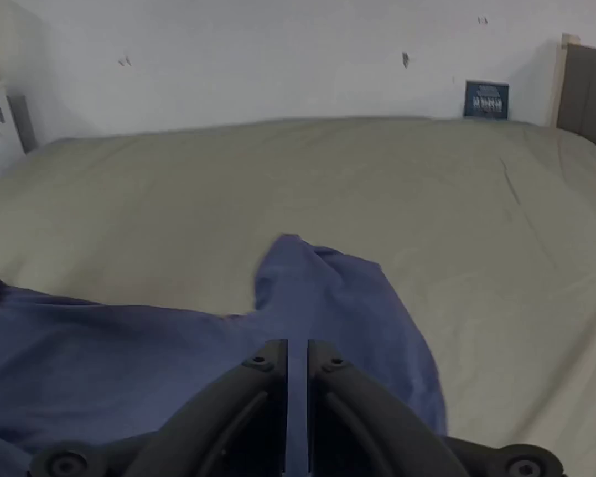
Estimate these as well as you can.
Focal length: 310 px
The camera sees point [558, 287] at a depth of 29.5cm.
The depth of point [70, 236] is 45.3cm.
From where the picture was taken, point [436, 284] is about 33.4cm away.
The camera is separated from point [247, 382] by 8.1cm.
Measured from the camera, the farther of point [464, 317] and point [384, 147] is point [384, 147].
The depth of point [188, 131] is 89.9cm.
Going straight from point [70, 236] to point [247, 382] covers 53.1cm.
